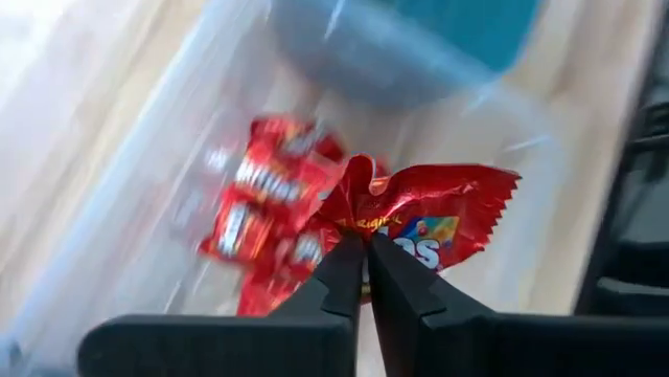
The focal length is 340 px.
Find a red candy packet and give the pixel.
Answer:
[444,214]

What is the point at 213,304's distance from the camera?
282 millimetres

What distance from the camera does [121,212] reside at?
0.275 metres

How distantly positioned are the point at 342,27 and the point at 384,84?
0.219 feet

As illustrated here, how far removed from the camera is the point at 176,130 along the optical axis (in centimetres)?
28.9

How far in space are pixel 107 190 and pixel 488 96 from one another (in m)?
0.367

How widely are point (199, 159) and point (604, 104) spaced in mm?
435

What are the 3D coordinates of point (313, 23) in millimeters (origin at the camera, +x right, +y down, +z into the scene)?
(-22, -158, 316)

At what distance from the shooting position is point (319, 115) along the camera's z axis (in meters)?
0.313

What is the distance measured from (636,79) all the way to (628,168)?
0.363ft

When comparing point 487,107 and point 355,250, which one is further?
point 487,107

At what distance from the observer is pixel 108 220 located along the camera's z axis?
272 mm

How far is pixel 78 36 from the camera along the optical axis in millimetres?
279

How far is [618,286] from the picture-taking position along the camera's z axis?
360 mm

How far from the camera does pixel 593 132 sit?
371 mm

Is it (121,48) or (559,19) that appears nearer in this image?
(121,48)

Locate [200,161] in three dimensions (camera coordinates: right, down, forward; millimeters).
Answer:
(-117, -26, 290)

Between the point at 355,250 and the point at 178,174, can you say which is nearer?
the point at 355,250
